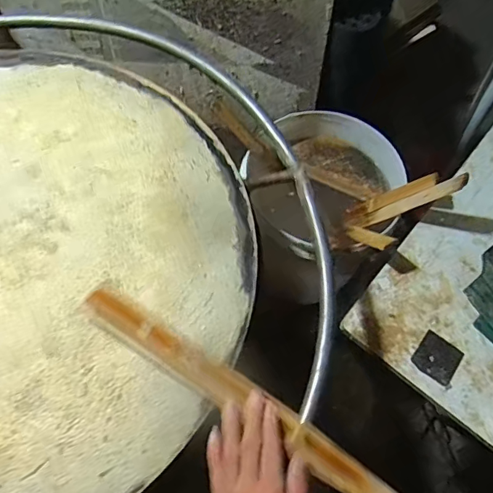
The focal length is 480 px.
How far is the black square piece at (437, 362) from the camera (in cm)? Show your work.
Edge pixels: (418, 345), (456, 371)
Real size ≈ 6.6 cm
Size in the image = √((456 − 418)² + (371 − 345)²) = 46 px
Distance from the camera = focal length × real size ÷ size in the image = 480 × 6.6 ÷ 46 = 68.9 cm
